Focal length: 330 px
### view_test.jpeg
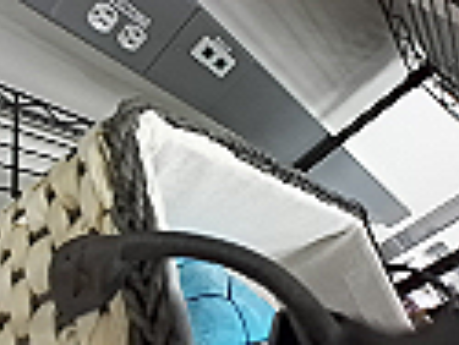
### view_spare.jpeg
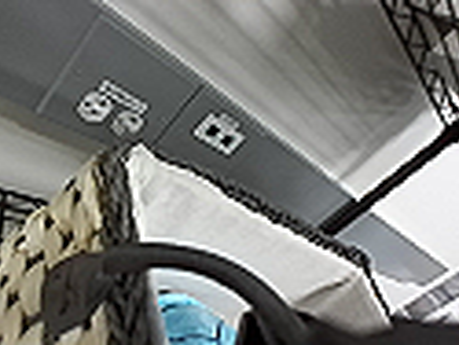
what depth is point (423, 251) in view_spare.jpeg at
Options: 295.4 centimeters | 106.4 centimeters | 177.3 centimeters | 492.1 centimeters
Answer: 106.4 centimeters
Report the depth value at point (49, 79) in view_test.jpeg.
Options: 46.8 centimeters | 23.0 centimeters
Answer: 46.8 centimeters
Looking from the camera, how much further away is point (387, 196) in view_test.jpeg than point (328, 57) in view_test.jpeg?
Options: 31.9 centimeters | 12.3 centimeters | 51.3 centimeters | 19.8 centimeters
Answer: 51.3 centimeters
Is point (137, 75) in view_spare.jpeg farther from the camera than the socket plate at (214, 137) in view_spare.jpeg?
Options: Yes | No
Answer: No
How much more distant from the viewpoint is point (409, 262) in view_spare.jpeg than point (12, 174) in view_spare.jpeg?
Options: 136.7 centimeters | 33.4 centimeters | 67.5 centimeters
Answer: 67.5 centimeters
